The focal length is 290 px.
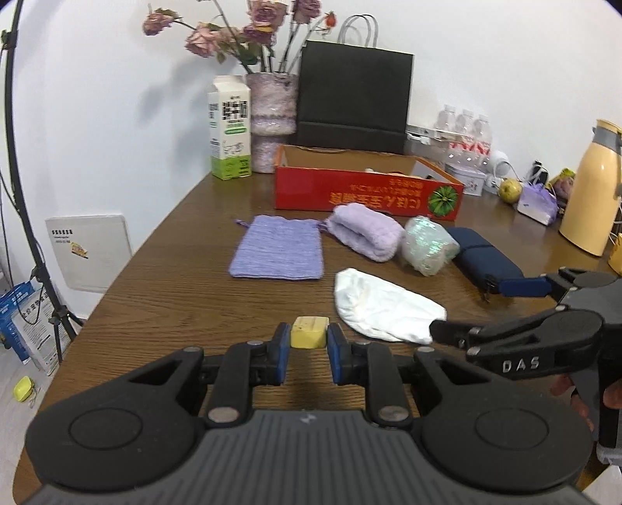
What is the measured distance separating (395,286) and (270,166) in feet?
1.549

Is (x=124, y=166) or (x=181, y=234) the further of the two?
(x=124, y=166)

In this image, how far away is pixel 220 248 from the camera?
0.340 metres

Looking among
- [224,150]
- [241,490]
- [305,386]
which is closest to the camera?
[241,490]

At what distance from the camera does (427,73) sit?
0.619 meters

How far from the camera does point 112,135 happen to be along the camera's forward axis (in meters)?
0.659

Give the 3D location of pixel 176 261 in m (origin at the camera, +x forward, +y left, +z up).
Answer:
(0.309, 0.153, -0.003)

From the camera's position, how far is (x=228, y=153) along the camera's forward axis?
56.8 cm

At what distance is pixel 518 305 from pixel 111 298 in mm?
445

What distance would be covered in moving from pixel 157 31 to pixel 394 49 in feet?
1.895

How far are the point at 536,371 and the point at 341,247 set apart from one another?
0.890 ft

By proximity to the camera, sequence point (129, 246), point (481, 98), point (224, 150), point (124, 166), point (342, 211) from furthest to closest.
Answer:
point (129, 246), point (124, 166), point (481, 98), point (224, 150), point (342, 211)

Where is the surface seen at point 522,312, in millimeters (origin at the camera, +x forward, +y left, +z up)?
(259, -240, -61)

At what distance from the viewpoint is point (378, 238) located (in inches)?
12.35

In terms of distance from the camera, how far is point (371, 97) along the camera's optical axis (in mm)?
565

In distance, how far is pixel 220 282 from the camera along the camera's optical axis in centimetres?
28.3

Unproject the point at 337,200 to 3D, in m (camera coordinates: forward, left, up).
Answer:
(0.447, -0.044, 0.091)

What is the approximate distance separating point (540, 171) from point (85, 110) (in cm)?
146.0

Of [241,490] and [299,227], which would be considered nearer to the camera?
[241,490]

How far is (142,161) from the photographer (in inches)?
28.03

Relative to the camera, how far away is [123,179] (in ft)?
2.399

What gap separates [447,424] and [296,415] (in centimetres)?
3.5

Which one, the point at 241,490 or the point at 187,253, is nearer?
the point at 241,490
